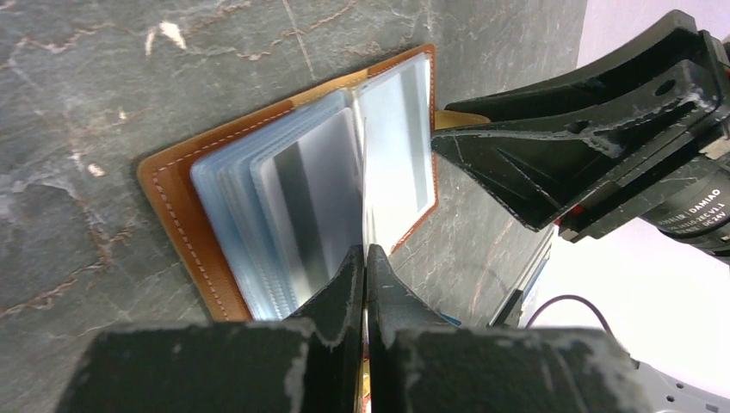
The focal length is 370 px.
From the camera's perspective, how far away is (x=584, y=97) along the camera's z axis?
0.190 metres

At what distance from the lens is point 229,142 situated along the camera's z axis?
121mm

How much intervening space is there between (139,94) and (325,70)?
72 mm

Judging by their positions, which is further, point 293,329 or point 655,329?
point 655,329

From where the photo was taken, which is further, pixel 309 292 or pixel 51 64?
pixel 309 292

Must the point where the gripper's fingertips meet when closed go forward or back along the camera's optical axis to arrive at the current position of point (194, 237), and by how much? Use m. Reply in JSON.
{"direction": "back", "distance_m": 0.032}

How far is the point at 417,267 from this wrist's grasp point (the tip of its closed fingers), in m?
0.119

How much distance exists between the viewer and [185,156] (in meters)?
0.110

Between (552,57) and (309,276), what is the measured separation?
0.406 meters

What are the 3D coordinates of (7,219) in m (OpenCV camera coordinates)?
(-0.082, 0.003, 0.084)

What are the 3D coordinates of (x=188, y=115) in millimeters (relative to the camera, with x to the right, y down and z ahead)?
(-54, -27, 110)

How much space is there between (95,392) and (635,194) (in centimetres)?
19.9

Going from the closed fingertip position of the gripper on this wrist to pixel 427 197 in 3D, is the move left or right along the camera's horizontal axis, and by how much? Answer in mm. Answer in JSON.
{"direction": "right", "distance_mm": 37}

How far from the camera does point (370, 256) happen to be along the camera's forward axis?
5.04 inches

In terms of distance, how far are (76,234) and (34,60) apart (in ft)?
0.136

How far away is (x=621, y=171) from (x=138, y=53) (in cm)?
18.5

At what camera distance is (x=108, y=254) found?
0.101 metres

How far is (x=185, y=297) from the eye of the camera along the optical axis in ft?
0.404

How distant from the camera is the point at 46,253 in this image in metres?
0.090

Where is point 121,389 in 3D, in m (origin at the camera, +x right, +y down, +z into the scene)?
(-0.021, 0.015, 0.031)

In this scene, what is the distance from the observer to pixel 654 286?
0.622 m

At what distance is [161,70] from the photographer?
102 mm

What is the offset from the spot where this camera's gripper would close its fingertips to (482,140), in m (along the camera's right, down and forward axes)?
(0.062, -0.055, 0.051)

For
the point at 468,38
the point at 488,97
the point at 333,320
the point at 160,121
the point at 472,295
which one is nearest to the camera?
the point at 333,320

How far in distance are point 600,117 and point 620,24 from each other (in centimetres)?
48.3

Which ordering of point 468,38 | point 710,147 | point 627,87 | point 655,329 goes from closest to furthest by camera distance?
point 710,147 → point 627,87 → point 468,38 → point 655,329

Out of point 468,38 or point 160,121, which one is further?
point 468,38
